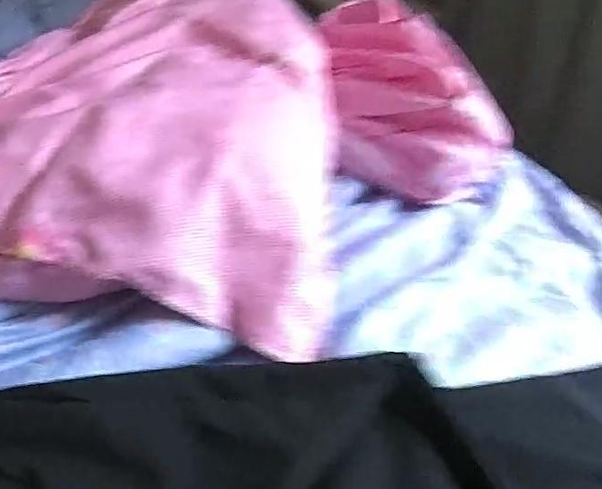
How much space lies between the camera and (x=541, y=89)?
1.63 metres

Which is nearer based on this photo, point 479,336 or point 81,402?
point 81,402

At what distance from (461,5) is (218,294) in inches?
68.21

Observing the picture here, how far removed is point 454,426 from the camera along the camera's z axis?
0.39 m

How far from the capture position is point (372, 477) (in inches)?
14.76

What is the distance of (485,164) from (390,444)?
0.42 meters

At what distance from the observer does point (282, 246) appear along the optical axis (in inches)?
18.67

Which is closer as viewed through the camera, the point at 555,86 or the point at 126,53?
the point at 126,53

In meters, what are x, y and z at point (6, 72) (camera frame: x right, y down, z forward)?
(-0.336, -0.233, 0.592)

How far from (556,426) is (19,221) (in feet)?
1.67

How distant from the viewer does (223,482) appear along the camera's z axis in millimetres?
346

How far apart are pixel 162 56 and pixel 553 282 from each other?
1.646 ft

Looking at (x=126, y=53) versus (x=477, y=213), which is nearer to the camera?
(x=126, y=53)

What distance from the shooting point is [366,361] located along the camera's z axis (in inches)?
16.53

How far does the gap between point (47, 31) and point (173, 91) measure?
2.437 ft

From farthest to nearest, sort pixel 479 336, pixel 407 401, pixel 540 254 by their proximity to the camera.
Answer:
pixel 540 254, pixel 479 336, pixel 407 401

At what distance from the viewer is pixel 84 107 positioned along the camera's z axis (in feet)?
1.57

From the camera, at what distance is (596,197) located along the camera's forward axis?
5.066 feet

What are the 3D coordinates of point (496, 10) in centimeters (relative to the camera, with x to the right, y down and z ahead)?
(68.1, -80.7, 166.7)

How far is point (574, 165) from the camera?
159.5cm

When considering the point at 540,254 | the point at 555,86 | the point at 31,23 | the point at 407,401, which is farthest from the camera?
the point at 555,86

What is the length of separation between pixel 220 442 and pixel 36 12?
1.17 m

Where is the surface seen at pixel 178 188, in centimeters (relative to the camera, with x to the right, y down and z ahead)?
(-9.9, -4.8, 45.1)
